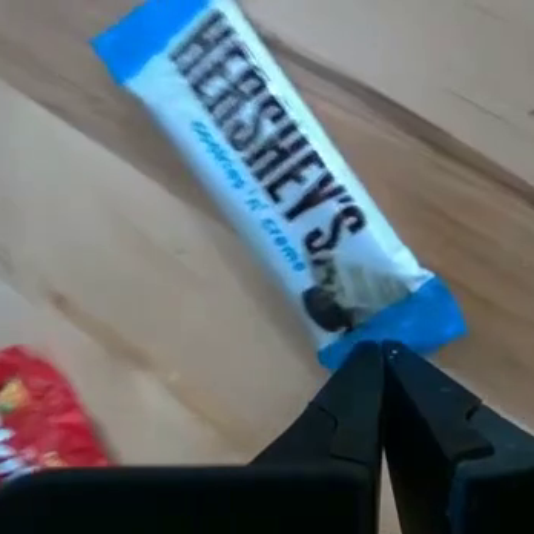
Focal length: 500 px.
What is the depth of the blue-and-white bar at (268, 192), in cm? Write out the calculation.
Real size ≈ 2.7 cm
Edge pixels: (231, 220), (333, 144)
Apparent size = sqrt((333 - 231)^2 + (220 - 144)^2) = 127 px
Depth = focal length * real size / apparent size = 500 * 2.7 / 127 = 10.6 cm
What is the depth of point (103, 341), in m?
0.140
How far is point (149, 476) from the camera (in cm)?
3.4
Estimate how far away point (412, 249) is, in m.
0.109
